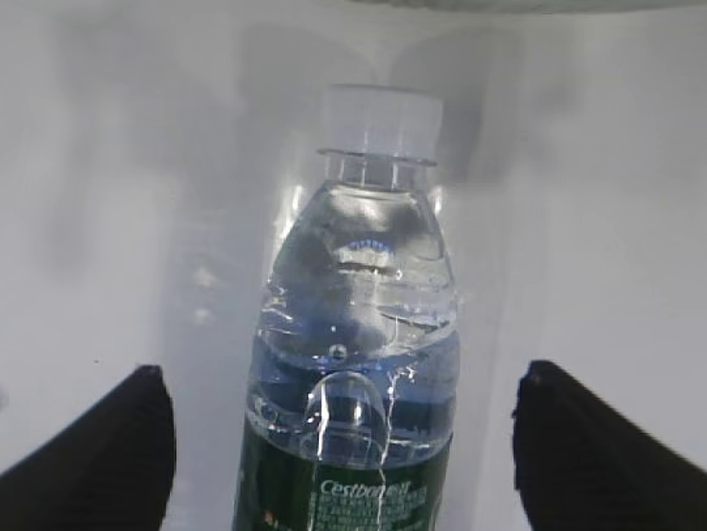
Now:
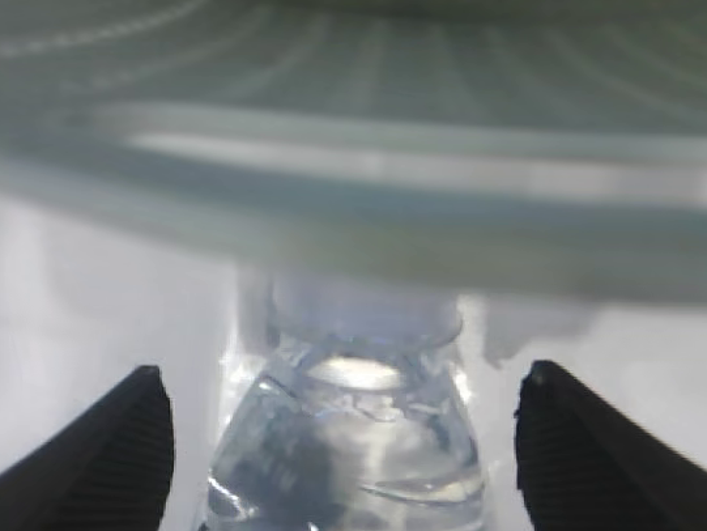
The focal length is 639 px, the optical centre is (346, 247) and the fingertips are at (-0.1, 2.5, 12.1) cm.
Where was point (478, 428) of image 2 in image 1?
[447, 245]
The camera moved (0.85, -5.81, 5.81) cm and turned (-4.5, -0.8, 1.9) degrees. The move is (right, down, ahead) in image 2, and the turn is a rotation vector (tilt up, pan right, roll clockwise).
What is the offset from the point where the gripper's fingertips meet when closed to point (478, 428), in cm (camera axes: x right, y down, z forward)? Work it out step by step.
Same point in image 1: (447, 245)
Lens distortion: small
Without the rotation = (447, 245) rotated by (4.5, 0.8, -1.9) degrees = (456, 191)
Parallax in y = 191 - 428 = -237 px
Pixels from centre = 191 - 247 = -56 px
Depth = (focal length × move down - pixels from centre × move ahead) / parallax = (639 × (-5.81) - (-56) × 5.81) / (-237) = (-3712.59 - (-325.36)) / (-237) = -3387.23 / (-237) = 14.3 cm
Right of the camera = (x - centre x) × depth / focal length = (478 - 346) × 14.3 / 639 = 3.0 cm
Down from the camera = (y - centre y) × depth / focal length = (428 - 247) × 14.3 / 639 = 4.1 cm
From the fingertips = (right, down, depth) - fingertips = (3.0, 4.1, 14.3) - (-0.1, 2.5, 12.1) = (3.1, 1.6, 2.2) cm
Between the fingers? no
